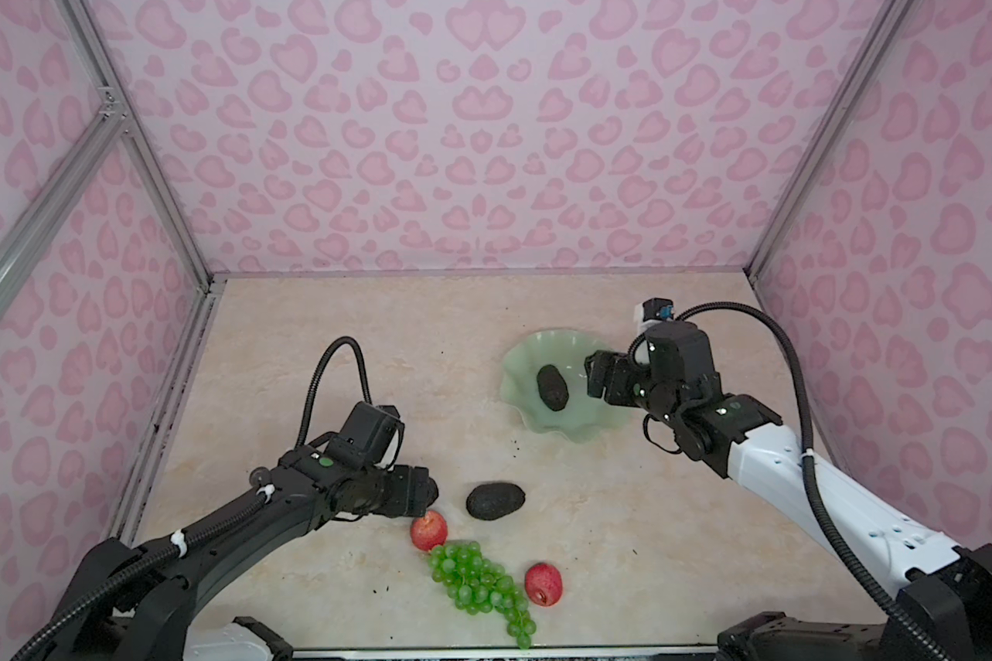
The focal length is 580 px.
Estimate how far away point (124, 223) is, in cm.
100.1
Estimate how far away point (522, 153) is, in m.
1.056
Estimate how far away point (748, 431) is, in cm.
57.5
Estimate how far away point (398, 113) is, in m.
1.001
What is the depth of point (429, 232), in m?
1.198
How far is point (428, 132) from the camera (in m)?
1.027
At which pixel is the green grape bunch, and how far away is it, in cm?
(477, 585), 79.4 cm
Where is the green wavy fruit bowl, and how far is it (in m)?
(584, 416), 0.996 m
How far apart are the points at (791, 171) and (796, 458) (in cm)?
75.2
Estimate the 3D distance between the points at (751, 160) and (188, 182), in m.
1.049
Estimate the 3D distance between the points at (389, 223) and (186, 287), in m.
0.460
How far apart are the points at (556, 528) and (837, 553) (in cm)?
49.6
